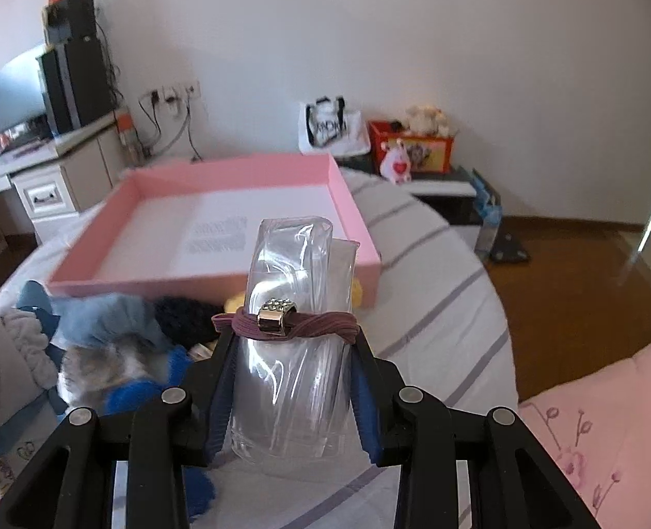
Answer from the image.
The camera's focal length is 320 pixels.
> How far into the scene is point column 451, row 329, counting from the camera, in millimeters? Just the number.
234
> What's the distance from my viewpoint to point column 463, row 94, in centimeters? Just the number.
117.9
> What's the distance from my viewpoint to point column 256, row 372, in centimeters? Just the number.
10.2
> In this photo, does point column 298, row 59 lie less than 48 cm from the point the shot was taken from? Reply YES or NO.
NO
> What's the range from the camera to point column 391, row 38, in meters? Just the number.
1.023
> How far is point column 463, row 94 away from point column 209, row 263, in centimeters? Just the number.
137.9
